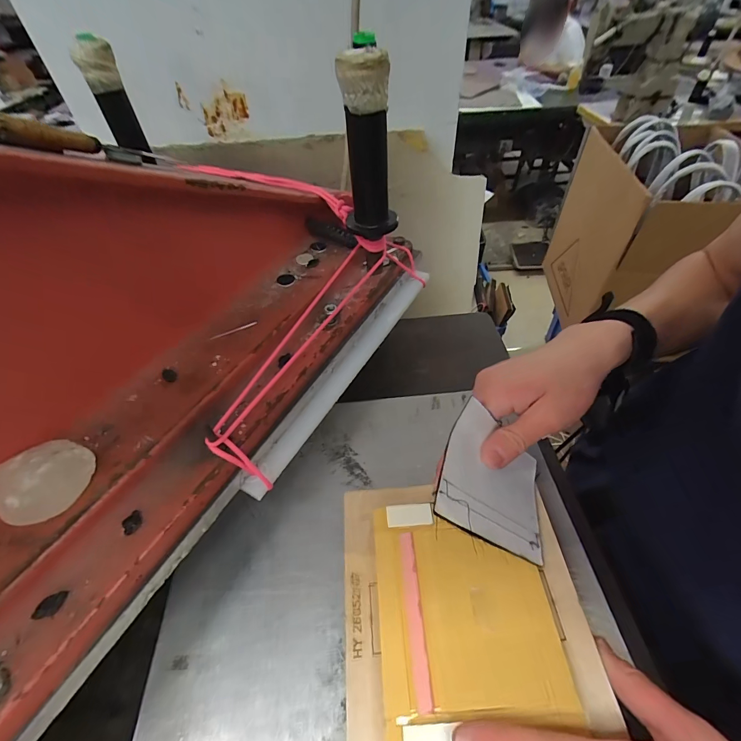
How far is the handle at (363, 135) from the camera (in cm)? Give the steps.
Opposite edges: (361, 32), (373, 240)
Actual size ≈ 17.7 cm
Size in the image = √((373 - 361)² + (240 - 32)²) = 208 px
Focal length ≈ 370 px
Depth = focal length × actual size / size in the image = 370 × 17.7 / 208 = 31.5 cm
